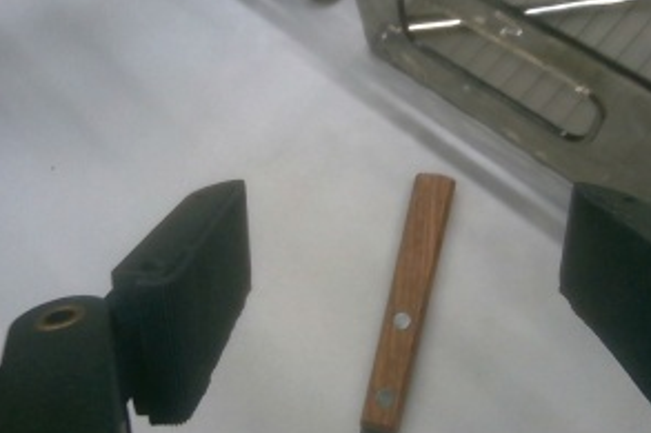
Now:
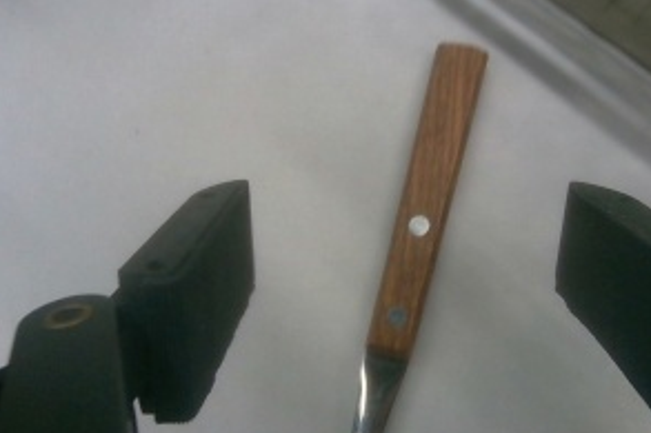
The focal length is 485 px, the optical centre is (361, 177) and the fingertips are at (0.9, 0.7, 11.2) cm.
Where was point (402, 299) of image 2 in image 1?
[389, 382]
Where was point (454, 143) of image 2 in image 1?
[429, 252]
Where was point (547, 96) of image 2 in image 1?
[506, 212]
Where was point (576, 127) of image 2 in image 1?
[530, 236]
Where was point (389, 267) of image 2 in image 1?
[379, 355]
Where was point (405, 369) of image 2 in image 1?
out of view
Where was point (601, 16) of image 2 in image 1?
[542, 150]
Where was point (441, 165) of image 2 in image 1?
[418, 270]
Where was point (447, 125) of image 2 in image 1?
[423, 238]
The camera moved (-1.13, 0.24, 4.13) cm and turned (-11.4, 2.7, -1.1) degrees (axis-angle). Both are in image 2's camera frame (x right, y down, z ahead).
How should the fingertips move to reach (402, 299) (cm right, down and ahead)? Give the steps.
In image 1: (389, 382)
Lens distortion: small
With the camera's turn undone = (389, 382) rotated by (11.4, -2.7, 1.1) degrees = (362, 276)
Disparity in x = 362 - 402 = -40 px
Pixels from centre = 362 - 361 = 1 px
Depth = (focal length * move right - pixels from centre * move ahead) / disparity = (485 * (-1.13) - 1 * 4.13) / (-40) = (-548.05 - 4.13) / (-40) = -552.18 / (-40) = 13.8 cm
Right of the camera = (x - centre x) * depth / focal length = (402 - 361) * 13.8 / 485 = 1.2 cm
Down from the camera = (y - centre y) * depth / focal length = (299 - 177) * 13.8 / 485 = 3.5 cm
From the fingertips = (right, down, depth) - fingertips = (1.2, 3.5, 13.8) - (0.9, 0.7, 11.2) = (0.3, 2.8, 2.6) cm
If I closed now, would that point be between the fingertips? no
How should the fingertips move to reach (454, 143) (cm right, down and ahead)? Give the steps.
In image 1: (429, 252)
Lens distortion: small
With the camera's turn undone = (429, 252) rotated by (11.4, -2.7, 1.1) degrees = (405, 156)
Disparity in x = 405 - 454 = -49 px
Pixels from centre = 405 - 361 = 44 px
Depth = (focal length * move right - pixels from centre * move ahead) / disparity = (485 * (-1.13) - 44 * 4.13) / (-49) = (-548.05 - 181.72) / (-49) = -729.77 / (-49) = 14.9 cm
Right of the camera = (x - centre x) * depth / focal length = (454 - 361) * 14.9 / 485 = 2.9 cm
Down from the camera = (y - centre y) * depth / focal length = (143 - 177) * 14.9 / 485 = -1.0 cm
From the fingertips = (right, down, depth) - fingertips = (2.9, -1.0, 14.9) - (0.9, 0.7, 11.2) = (2.0, -1.7, 3.7) cm
If I closed now, would that point be between the fingertips? no
